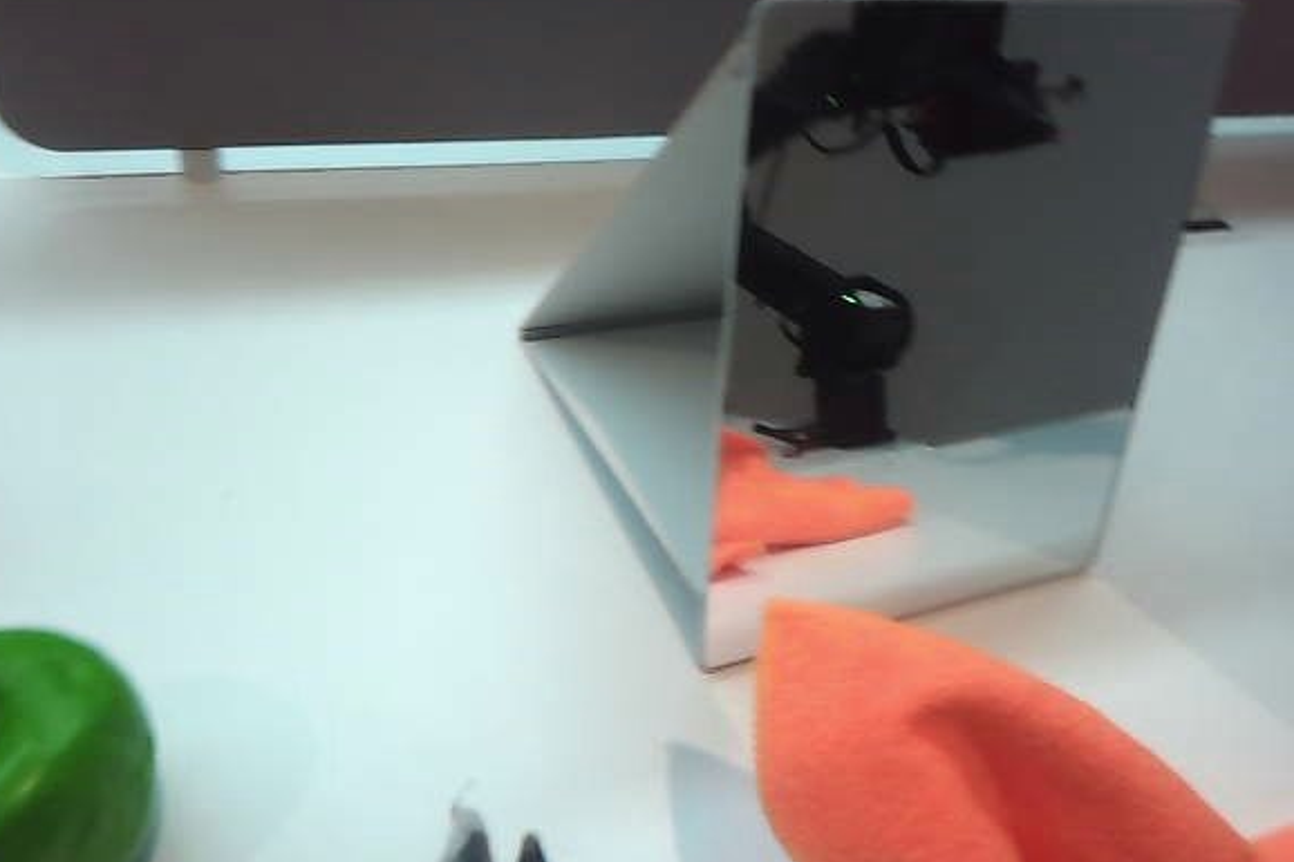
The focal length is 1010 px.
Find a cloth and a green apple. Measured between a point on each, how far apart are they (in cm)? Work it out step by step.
Cloth: pixel (981, 802), depth ≈ 25.1 cm
Green apple: pixel (1, 786), depth ≈ 25.1 cm
Offset in the image plane ≈ 24.1 cm
Depth offset = 25.1 − 25.1 = 0.0 cm
Distance = √(offset in the image plane² + depth offset²) = √(24.1² + 0.0²) = 24.1 cm
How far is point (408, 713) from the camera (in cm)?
35.7
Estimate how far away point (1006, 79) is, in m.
0.317
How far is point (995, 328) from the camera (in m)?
0.367
